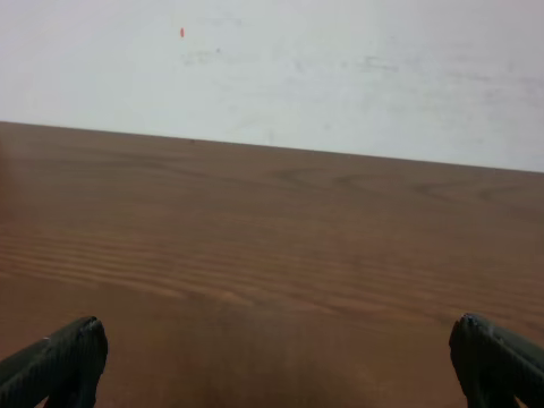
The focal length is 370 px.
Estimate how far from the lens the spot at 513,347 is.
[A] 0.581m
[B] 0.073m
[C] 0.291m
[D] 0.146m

B

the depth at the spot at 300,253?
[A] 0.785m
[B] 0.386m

B

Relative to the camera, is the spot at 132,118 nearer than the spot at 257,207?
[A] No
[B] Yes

A

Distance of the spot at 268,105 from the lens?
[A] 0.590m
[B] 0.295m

A

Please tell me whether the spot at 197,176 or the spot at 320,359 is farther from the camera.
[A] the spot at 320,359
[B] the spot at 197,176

B

